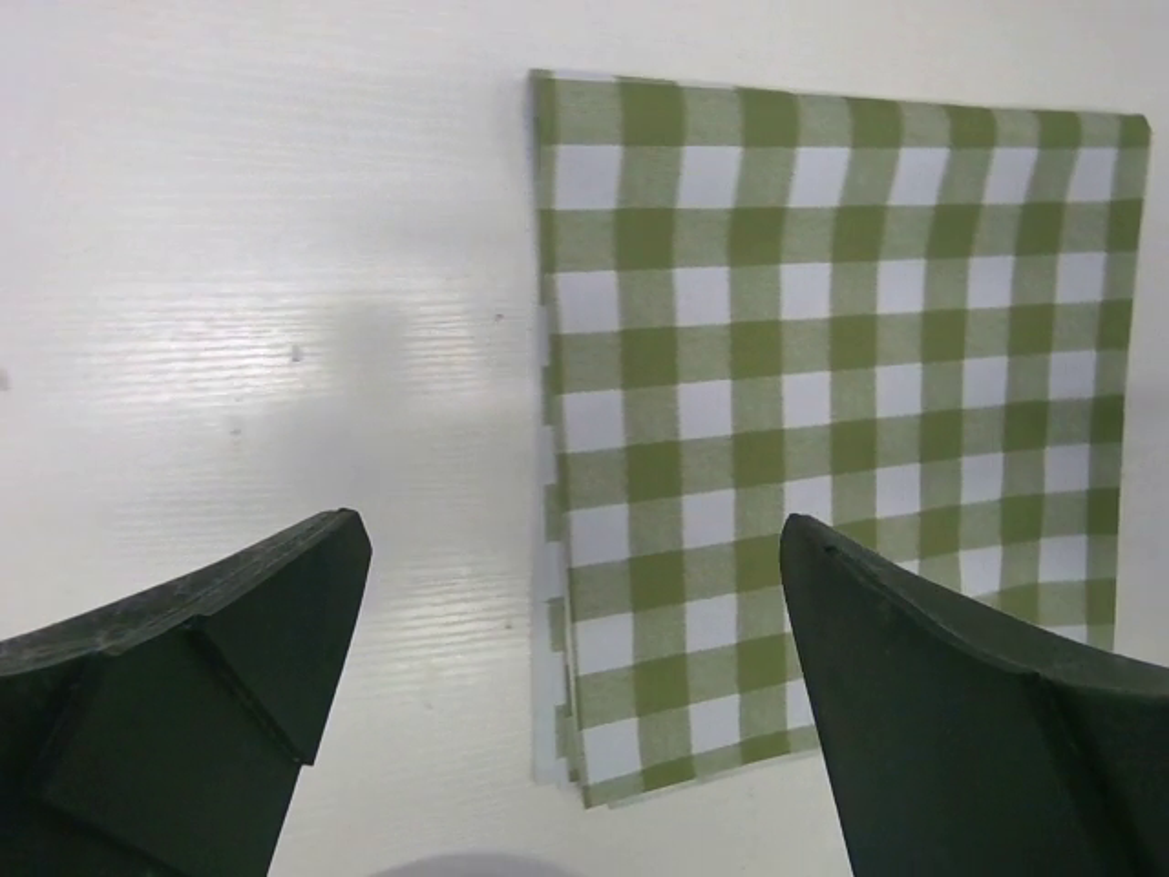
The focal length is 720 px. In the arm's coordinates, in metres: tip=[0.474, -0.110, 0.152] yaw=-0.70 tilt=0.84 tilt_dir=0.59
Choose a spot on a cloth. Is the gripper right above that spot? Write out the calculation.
Cloth: pixel (846, 311)
Going straight down, the gripper lands at: (473, 460)
Error right in the image ≈ 0.164 m
Error up in the image ≈ 0.063 m
Image right, in the arm's axes = (cos(yaw), sin(yaw)) = (cos(-0.70), sin(-0.70)) = (0.765, -0.644)
Image up, in the arm's axes = (-sin(yaw), cos(yaw)) = (0.644, 0.765)
Move = error right × image right + error up × image up = 0.164 × (0.765, -0.644) + 0.063 × (0.644, 0.765) = (0.166, -0.057) m
Target = tip + move = (0.474, -0.110) + (0.166, -0.057) = (0.640, -0.167) m
Length of the move = √(0.166² + (-0.057)²) = 0.176 m
Lined up (within 0.02 m)? 0.176 ≥ 0.02, so no
